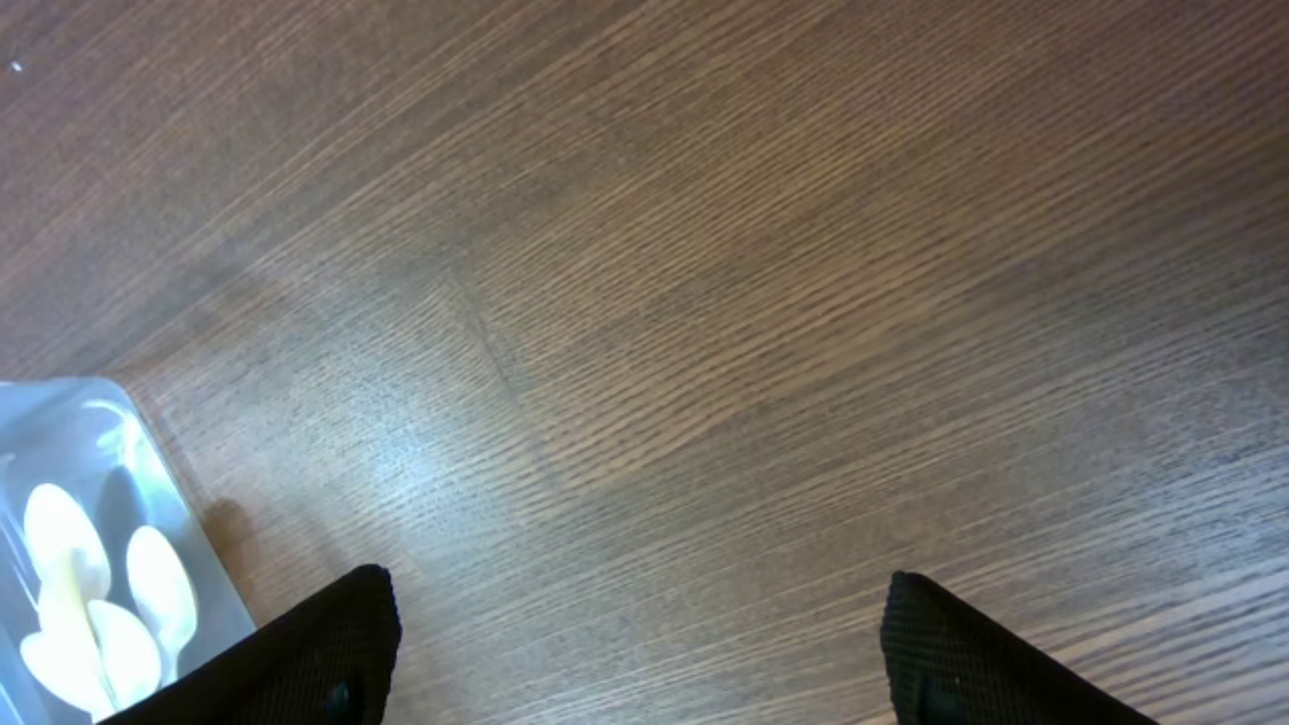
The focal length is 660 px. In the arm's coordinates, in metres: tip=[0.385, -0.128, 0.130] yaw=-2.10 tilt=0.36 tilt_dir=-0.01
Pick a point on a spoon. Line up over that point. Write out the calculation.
Spoon: pixel (154, 566)
Spot straight below the gripper: (714, 414)
Gap right in the picture ≈ -0.234 m
Gap up in the picture ≈ -0.075 m
Picture right, in the arm's axes = (cos(yaw), sin(yaw)) = (cos(-2.10), sin(-2.10)) = (-0.505, -0.863)
Picture up, in the arm's axes = (-sin(yaw), cos(yaw)) = (0.863, -0.505)
Move = gap right × picture right + gap up × picture up = -0.234 × (-0.505, -0.863) + (-0.075) × (0.863, -0.505) = (0.053, 0.240) m
Target = tip + move = (0.385, -0.128) + (0.053, 0.240) = (0.438, 0.112) m
Length of the move = √(0.053² + 0.240²) = 0.246 m
Lined up before the move (within 0.02 m)? 0.246 ≥ 0.02, so no
